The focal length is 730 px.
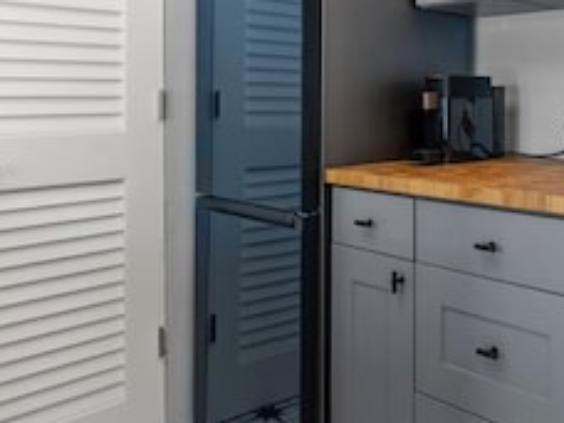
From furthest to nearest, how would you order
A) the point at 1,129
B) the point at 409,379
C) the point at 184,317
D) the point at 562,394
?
the point at 184,317 > the point at 1,129 > the point at 409,379 > the point at 562,394

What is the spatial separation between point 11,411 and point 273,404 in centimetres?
72

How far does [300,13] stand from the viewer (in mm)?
2003

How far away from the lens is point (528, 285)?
5.08 feet

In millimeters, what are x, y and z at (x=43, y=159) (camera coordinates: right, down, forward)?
(-656, -166, 2317)

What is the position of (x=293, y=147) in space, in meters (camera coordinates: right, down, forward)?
(0.04, -0.19, 2.09)

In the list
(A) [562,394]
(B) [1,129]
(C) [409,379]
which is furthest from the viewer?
(B) [1,129]

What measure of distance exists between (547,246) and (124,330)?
1494 millimetres

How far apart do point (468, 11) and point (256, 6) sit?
0.68 metres

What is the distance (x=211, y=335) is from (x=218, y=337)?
0.12 ft

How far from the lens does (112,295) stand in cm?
251

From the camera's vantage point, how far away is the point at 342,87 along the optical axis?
2.04 m

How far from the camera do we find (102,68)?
2.38 metres

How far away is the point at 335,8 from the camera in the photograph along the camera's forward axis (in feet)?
6.56

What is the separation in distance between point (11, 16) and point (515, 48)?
150cm

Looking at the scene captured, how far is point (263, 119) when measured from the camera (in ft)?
7.32

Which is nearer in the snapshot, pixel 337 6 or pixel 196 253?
pixel 337 6

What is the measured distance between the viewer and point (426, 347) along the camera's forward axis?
182cm

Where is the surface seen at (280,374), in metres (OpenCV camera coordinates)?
(0.02, 0.46, 2.25)

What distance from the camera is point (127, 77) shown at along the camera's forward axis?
2.43 metres

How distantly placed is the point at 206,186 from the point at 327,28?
769 millimetres

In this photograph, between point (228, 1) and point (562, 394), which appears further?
point (228, 1)

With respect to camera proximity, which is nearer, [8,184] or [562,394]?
[562,394]
